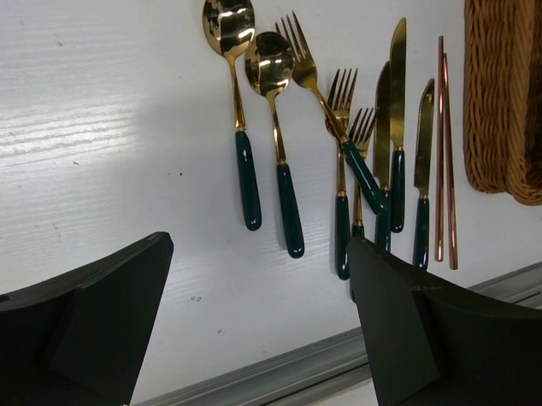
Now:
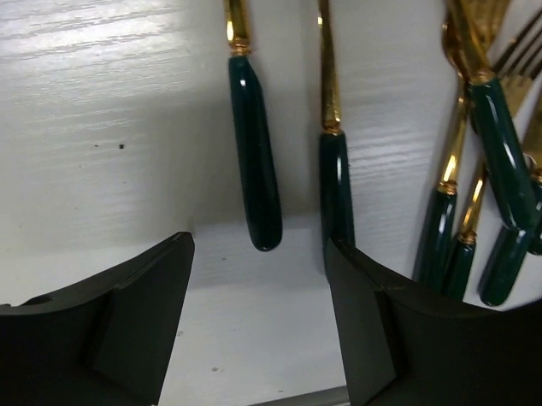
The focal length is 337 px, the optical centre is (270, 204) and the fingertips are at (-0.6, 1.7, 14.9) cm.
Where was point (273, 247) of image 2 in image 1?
[257, 228]
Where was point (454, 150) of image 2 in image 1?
[341, 175]
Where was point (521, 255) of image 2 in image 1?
[389, 233]
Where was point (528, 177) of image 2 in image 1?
[378, 188]
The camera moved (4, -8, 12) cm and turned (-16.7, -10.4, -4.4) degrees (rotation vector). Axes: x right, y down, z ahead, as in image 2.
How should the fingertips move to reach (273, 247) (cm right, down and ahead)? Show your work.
Same point in image 1: (257, 228)
Lens distortion: small
With the camera's turn undone = (257, 228) rotated by (16.7, 10.4, 4.4) degrees = (321, 129)
Parallax in y = 129 − 247 = -118 px
Pixels from centre = 129 − 204 = -75 px
Depth = (focal length × move down − pixels from centre × move ahead) / parallax = (337 × (-8) − (-75) × 12) / (-118) = (-2696 − (-900)) / (-118) = -1796 / (-118) = 15.2 cm
Right of the camera = (x − centre x) × depth / focal length = (273 − 270) × 15.2 / 337 = 0.1 cm
Down from the camera = (y − centre y) × depth / focal length = (247 − 204) × 15.2 / 337 = 1.9 cm
From the fingertips = (right, down, depth) − fingertips = (0.1, 1.9, 15.2) − (-0.6, 1.7, 14.9) = (0.7, 0.2, 0.3) cm
Is that point where the fingertips would close? yes
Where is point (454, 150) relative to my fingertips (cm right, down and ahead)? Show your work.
Same point in image 1: (341, 175)
Lens distortion: small
With the camera's turn undone = (341, 175) rotated by (16.7, 10.4, 4.4) degrees = (423, 74)
Parallax in y = 74 − 150 = -76 px
Pixels from centre = 74 − 204 = -130 px
Depth = (focal length × move down − pixels from centre × move ahead) / parallax = (337 × (-8) − (-130) × 12) / (-76) = (-2696 − (-1560)) / (-76) = -1136 / (-76) = 14.9 cm
Right of the camera = (x − centre x) × depth / focal length = (454 − 270) × 14.9 / 337 = 8.1 cm
Down from the camera = (y − centre y) × depth / focal length = (150 − 204) × 14.9 / 337 = -2.4 cm
From the fingertips = (right, down, depth) − fingertips = (8.1, -2.4, 14.9) − (-0.6, 1.7, 14.9) = (8.7, -4.1, 0.0) cm
Is that point where the fingertips would close? no
